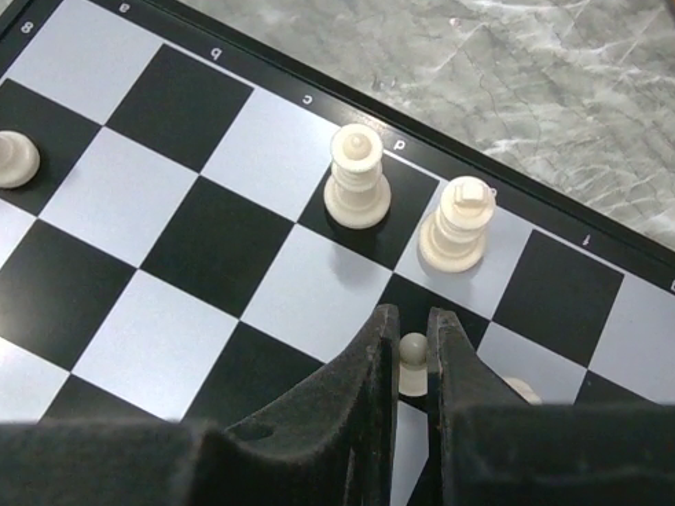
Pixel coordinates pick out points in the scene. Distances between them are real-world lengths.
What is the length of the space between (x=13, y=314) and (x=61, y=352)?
0.017 metres

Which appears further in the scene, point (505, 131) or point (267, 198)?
point (505, 131)

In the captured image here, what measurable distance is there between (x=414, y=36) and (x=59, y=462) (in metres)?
0.199

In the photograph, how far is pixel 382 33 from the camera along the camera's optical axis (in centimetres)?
21.0

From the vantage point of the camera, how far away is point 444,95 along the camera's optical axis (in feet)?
0.668

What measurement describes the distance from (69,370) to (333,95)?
4.19 inches

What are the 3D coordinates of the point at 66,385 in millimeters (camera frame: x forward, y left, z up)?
(169, 69, -35)

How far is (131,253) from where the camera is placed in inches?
6.97

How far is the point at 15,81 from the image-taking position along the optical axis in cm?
19.1

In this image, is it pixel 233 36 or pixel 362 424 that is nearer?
pixel 362 424

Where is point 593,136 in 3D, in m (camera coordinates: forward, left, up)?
(0.198, -0.090, 0.041)

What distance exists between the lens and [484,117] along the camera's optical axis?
0.201m

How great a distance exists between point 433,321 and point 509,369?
5.0 cm

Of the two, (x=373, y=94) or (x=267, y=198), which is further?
(x=373, y=94)

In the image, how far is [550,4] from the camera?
211 mm

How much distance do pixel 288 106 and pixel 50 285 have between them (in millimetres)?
82

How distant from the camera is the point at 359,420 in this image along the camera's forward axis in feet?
0.264

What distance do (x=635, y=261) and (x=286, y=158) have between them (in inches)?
4.35

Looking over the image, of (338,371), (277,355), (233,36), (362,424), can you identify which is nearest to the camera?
(362,424)

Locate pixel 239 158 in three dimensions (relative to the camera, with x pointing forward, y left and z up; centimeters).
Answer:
(18.3, 2.8, 2.8)

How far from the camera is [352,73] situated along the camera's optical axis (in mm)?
207

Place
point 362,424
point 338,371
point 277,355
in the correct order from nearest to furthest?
1. point 362,424
2. point 338,371
3. point 277,355

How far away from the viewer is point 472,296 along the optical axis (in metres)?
0.170
